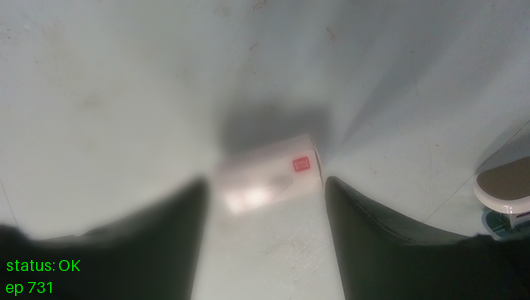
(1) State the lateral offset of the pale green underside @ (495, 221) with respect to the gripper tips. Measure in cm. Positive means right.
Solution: 14.4
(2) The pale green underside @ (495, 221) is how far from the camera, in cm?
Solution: 16.7
